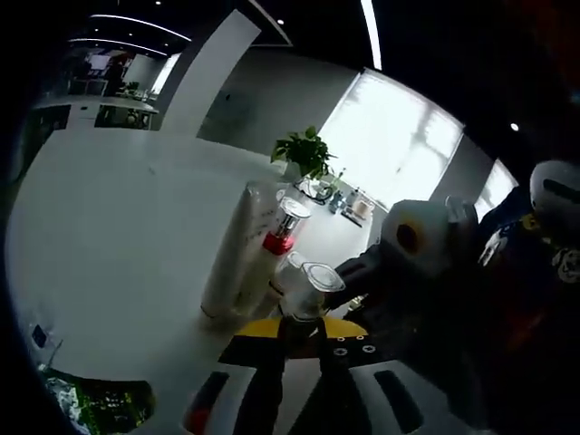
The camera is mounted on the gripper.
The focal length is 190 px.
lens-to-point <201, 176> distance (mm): 552
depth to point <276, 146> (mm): 1166
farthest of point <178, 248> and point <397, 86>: point <397, 86>
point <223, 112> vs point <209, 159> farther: point <223, 112>
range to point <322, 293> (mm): 113
